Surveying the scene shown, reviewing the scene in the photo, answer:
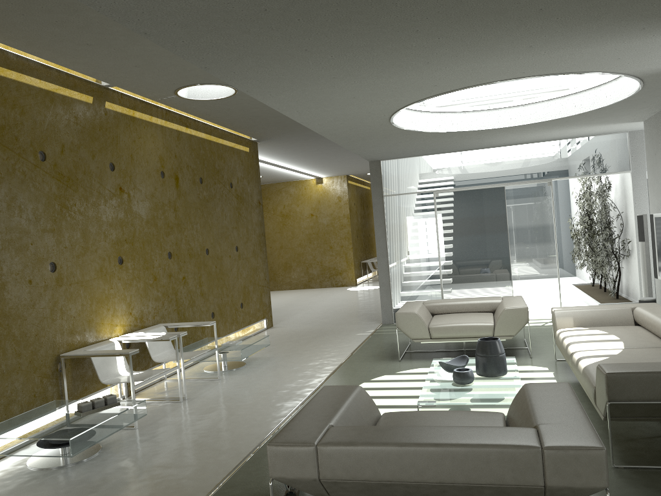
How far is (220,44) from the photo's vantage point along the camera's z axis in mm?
3389

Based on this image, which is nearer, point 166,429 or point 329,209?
point 166,429

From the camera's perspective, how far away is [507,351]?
6.75m

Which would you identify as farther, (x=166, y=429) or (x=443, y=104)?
(x=443, y=104)

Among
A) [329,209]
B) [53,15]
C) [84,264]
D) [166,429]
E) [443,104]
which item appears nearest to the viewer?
[53,15]

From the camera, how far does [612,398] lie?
3.40m

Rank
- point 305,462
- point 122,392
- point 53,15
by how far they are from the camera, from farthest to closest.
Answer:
point 122,392 > point 53,15 > point 305,462

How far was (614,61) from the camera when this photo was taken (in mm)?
4499

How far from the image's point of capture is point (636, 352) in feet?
14.5

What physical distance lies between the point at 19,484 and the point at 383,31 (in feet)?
12.6

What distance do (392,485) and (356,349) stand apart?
506cm

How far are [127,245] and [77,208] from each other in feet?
2.75

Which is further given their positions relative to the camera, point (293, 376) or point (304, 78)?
point (293, 376)

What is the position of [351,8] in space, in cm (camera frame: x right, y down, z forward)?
(11, -126, 300)

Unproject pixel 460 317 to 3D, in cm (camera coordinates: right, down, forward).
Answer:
(155, 83, 682)

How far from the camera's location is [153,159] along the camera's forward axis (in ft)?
22.6

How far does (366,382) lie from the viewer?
19.2 ft

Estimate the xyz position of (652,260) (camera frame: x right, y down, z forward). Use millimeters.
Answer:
(4739, 185, 8430)

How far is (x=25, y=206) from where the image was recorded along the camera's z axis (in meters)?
4.90

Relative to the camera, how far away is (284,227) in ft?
57.1

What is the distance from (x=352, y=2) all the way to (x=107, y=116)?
13.2 ft

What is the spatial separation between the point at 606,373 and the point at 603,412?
0.30 metres

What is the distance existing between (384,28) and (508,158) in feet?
19.9
